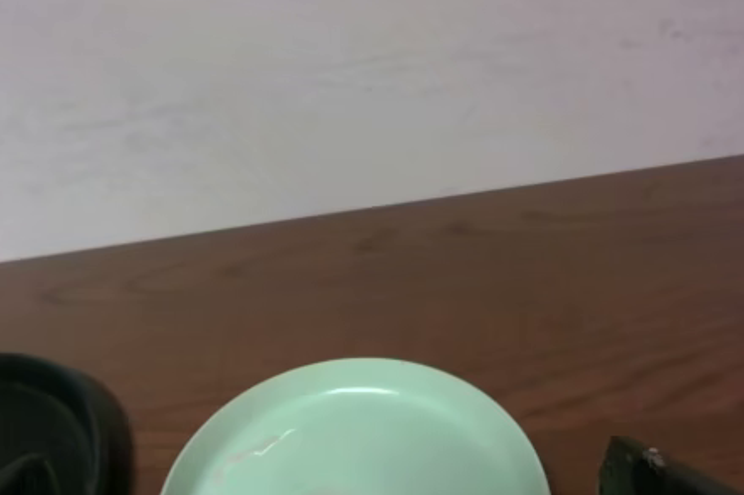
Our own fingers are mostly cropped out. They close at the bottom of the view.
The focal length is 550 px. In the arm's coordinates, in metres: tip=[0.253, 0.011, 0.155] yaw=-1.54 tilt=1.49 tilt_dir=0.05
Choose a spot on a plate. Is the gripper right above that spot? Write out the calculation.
Plate: pixel (357, 482)
Spot straight below the gripper: below the picture
Offset right in the picture ≈ -0.005 m
Offset up in the picture ≈ 0.138 m
Picture right, in the arm's axes = (cos(yaw), sin(yaw)) = (cos(-1.54), sin(-1.54)) = (0.031, -1.000)
Picture up, in the arm's axes = (-sin(yaw), cos(yaw)) = (1.000, 0.031)
Move = offset right × picture right + offset up × picture up = -0.005 × (0.031, -1.000) + 0.138 × (1.000, 0.031) = (0.138, 0.009) m
Goal = tip + move = (0.253, 0.011) + (0.138, 0.009) = (0.391, 0.020) m
Distance to move = √(0.138² + 0.009²) = 0.138 m
Lined up (within 0.02 m)? 0.138 ≥ 0.02, so no
